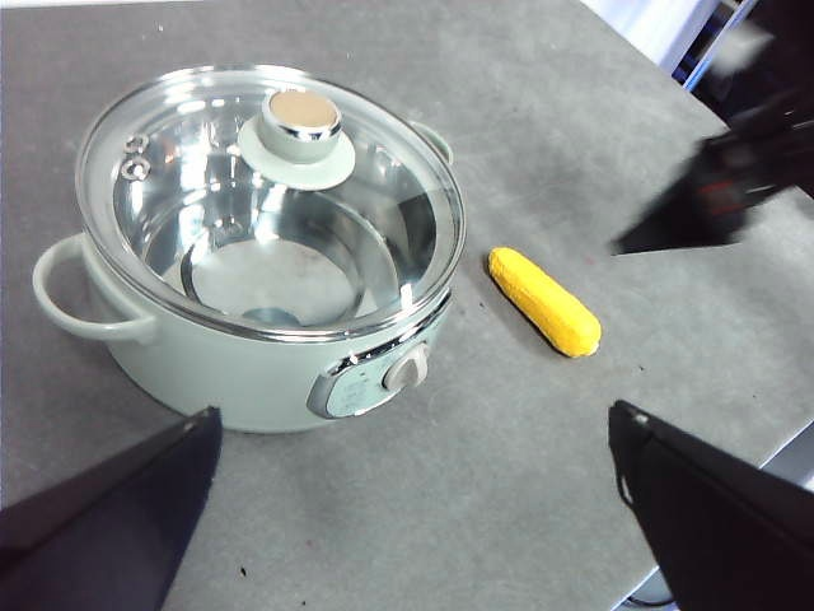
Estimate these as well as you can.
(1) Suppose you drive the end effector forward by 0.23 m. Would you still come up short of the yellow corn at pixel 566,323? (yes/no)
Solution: yes
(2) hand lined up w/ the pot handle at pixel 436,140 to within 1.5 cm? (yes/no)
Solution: no
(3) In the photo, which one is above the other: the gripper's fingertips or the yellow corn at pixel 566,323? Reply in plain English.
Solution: In the photo, the yellow corn at pixel 566,323 is above the gripper's fingertips.
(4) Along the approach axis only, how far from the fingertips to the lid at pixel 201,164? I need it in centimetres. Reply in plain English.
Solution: The fingertips would come level with the lid at pixel 201,164 after a forward move of 31 cm.
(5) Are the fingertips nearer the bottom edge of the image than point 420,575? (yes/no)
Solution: No.
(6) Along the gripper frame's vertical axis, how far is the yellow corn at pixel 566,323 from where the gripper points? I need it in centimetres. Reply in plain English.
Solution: The up/down offset of the yellow corn at pixel 566,323 from the tool axis, in the gripper's frame, is 12 cm down.
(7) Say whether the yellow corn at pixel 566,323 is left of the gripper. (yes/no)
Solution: no
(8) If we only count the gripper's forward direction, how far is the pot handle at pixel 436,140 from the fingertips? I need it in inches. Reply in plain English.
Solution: Moving straight along its axis, the tool tip reaches the level of the pot handle at pixel 436,140 after 15 in.
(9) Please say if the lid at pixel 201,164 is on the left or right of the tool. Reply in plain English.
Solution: The side of the gripper that the lid at pixel 201,164 is on is the left.
